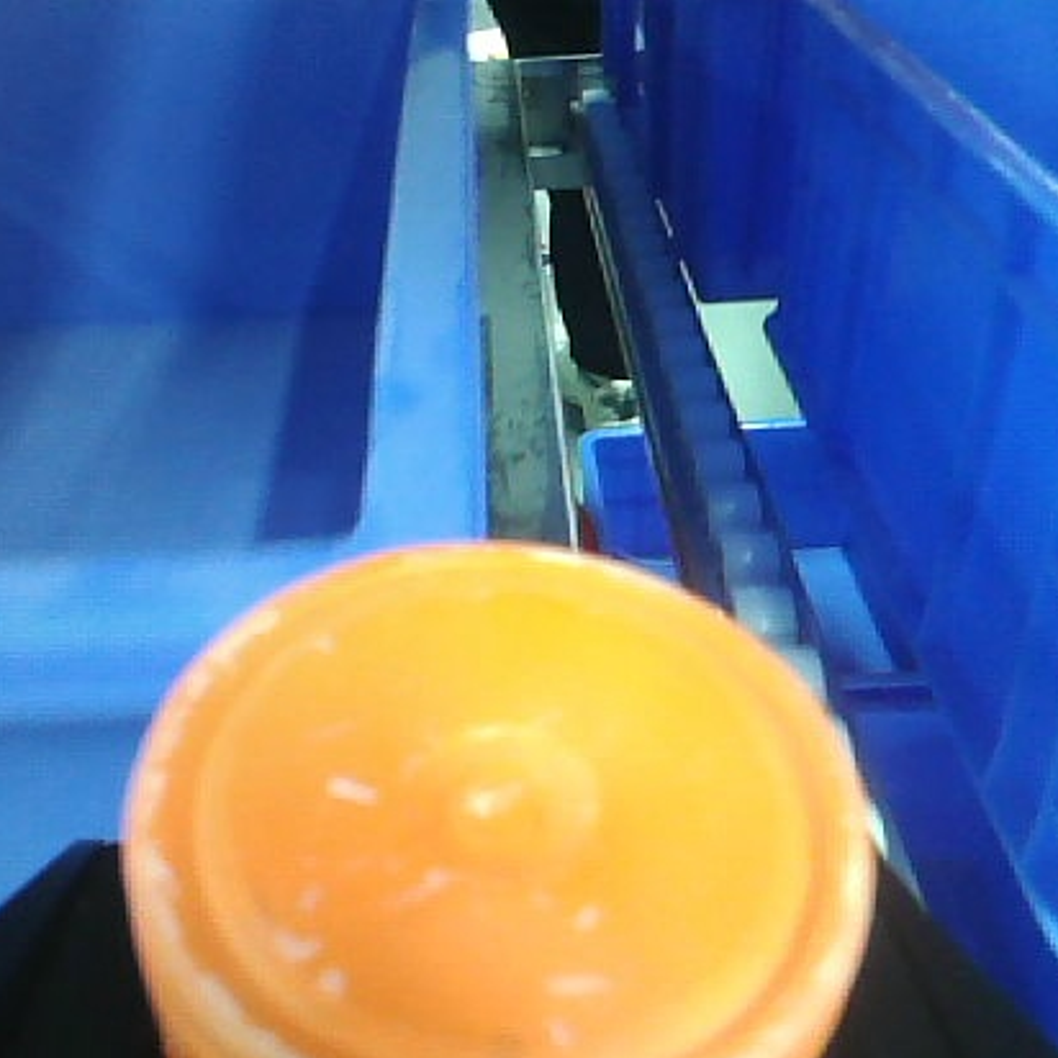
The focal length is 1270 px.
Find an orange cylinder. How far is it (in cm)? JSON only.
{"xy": [504, 848], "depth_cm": 7.9}
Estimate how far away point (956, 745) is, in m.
0.37
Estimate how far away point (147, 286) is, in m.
0.60
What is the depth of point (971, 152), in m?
0.33
